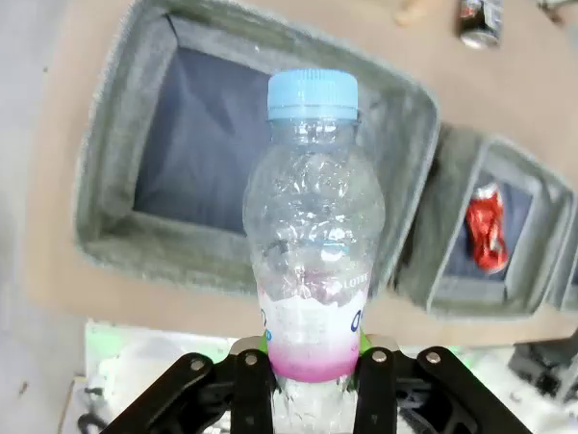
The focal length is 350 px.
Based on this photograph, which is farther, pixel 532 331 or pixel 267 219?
pixel 532 331

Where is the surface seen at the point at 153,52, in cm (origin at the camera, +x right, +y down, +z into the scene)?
(-12.4, -15.1, 27.8)

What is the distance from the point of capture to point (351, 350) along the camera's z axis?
0.108m

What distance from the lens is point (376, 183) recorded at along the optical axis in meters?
0.103

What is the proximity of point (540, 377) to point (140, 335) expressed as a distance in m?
1.985

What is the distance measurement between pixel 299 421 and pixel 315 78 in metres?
0.116

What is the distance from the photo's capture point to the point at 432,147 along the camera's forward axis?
11.88 inches

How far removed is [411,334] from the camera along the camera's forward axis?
473 mm

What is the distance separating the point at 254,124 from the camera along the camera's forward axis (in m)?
0.330

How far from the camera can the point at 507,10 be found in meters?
0.385

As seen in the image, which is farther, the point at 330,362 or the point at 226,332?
the point at 226,332

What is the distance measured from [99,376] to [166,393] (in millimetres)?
504

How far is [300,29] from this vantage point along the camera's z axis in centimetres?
23.9

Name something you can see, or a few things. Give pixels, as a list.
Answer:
- clear plastic bottle (313, 233)

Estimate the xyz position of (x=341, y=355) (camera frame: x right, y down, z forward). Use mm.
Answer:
(17, 45, 106)

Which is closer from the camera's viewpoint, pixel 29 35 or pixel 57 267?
pixel 57 267

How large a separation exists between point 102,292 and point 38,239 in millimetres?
91

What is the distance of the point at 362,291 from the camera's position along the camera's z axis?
0.337ft
